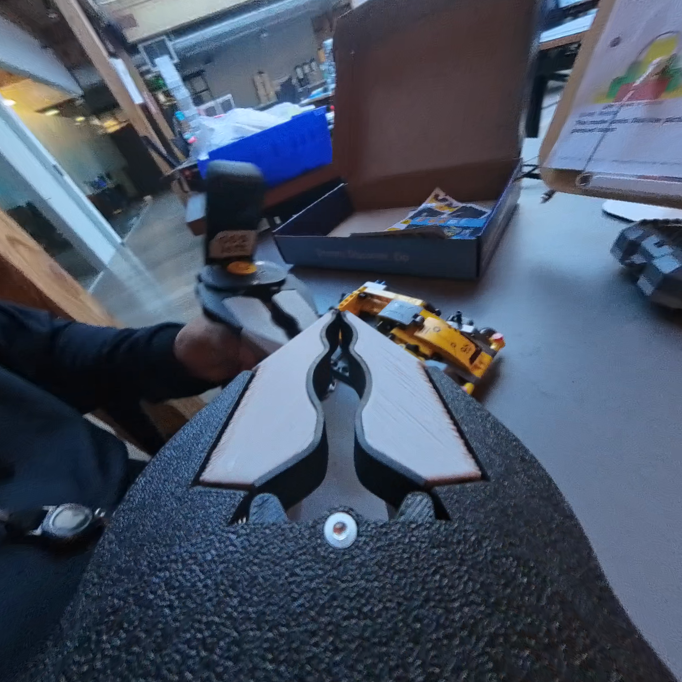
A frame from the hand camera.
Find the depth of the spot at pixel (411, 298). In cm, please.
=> 28 cm
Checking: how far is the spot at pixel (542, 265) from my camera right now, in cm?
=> 33 cm
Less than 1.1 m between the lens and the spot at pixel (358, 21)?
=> Yes
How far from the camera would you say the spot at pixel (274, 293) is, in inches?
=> 10 in
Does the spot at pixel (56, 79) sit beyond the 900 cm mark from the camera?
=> No
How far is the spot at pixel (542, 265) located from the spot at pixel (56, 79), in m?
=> 7.21 m
